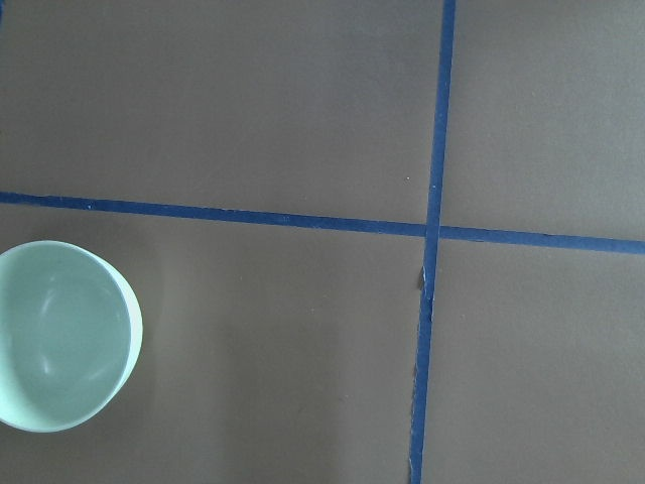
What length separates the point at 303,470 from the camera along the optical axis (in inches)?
14.43

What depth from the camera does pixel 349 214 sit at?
37.9 cm

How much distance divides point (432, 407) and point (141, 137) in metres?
0.33

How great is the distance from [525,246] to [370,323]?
13.6 centimetres

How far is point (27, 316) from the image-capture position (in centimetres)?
38.3

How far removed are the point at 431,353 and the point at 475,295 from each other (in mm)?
56

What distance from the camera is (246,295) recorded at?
38.1 centimetres

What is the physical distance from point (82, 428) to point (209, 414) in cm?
10.9

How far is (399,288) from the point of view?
0.37 metres

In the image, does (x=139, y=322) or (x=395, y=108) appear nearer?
(x=139, y=322)

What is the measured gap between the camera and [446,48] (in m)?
0.38

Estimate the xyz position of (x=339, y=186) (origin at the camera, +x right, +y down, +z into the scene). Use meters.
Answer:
(0.013, -0.045, 0.382)

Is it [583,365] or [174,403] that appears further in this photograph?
[174,403]

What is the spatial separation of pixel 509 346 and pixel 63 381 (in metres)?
0.36

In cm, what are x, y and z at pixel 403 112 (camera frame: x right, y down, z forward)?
(6.5, -10.5, 38.2)

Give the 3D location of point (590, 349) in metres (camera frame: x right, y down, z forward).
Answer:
(0.204, 0.083, 0.356)

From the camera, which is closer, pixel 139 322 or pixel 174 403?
pixel 139 322

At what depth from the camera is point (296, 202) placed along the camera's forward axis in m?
0.38

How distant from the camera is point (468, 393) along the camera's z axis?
361mm

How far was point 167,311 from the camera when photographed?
0.39 metres

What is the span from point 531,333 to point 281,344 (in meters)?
0.20
